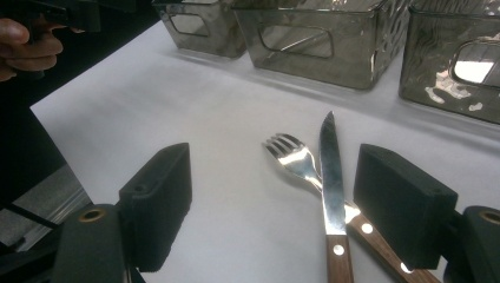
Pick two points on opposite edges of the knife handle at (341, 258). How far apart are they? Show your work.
Real size ≈ 1.2 cm
Endpoints: (328, 259), (350, 258)
Apparent size = √((350 − 328)² + (259 − 258)²) = 22 px
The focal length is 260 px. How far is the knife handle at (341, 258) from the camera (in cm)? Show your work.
Depth = focal length × real size ÷ apparent size = 260 × 1.2 ÷ 22 = 14.2 cm
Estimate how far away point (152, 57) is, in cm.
44.1
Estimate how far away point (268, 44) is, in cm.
27.6
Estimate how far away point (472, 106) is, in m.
0.18
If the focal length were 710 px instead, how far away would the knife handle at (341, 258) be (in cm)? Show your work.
Depth = focal length × real size ÷ apparent size = 710 × 1.2 ÷ 22 = 38.7 cm
